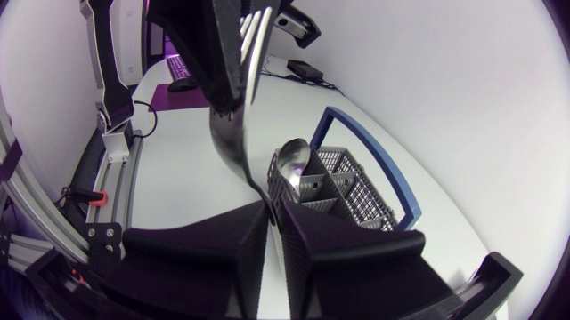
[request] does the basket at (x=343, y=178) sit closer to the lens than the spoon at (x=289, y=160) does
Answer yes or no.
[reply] no
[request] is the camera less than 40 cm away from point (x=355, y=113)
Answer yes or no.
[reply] no
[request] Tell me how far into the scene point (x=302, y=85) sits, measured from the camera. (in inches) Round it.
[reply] Point (x=302, y=85) appears at a camera distance of 39 in.
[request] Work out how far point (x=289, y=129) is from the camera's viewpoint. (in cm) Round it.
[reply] The estimated depth of point (x=289, y=129) from the camera is 62 cm.
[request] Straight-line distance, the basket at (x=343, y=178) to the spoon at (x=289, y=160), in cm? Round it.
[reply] Going straight from the basket at (x=343, y=178) to the spoon at (x=289, y=160) covers 15 cm.
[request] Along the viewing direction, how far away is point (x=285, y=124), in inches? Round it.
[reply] Seen from the camera, point (x=285, y=124) lies at a depth of 25 in.
